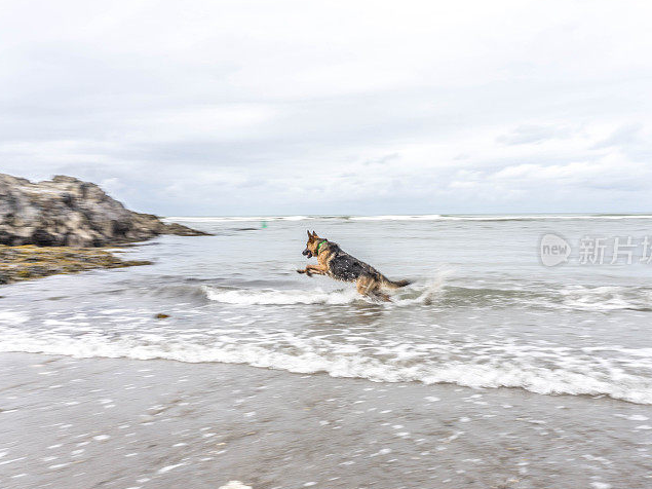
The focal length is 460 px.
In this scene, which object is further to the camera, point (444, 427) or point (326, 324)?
point (326, 324)

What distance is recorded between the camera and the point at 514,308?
8527 millimetres

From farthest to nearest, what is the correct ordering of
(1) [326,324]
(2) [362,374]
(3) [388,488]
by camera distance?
(1) [326,324] → (2) [362,374] → (3) [388,488]

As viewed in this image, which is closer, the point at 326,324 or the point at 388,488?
the point at 388,488

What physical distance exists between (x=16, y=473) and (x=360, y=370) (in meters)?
3.18

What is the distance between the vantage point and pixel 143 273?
46.5ft

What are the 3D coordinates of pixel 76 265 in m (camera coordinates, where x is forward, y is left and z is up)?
(15.33, 7.97, -0.69)

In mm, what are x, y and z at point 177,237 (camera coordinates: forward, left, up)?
(34086, 10698, 457)

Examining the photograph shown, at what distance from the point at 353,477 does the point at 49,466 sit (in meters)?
2.04

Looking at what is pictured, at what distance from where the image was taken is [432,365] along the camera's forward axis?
5271mm

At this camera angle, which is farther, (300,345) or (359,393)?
(300,345)

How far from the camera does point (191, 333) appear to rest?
23.4ft

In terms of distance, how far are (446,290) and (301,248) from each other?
1542 centimetres

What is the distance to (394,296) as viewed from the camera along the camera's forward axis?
1054 centimetres

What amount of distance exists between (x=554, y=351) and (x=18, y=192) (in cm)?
2490

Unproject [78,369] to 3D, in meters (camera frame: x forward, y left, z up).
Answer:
(5.45, 2.82, -1.43)

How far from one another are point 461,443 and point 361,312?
559 cm

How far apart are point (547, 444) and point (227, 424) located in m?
2.49

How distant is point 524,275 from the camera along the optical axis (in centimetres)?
1289

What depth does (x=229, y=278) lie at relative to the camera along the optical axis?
524 inches

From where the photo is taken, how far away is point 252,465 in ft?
10.2

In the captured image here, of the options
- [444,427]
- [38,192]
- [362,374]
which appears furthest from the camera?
[38,192]

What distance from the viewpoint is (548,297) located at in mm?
9528
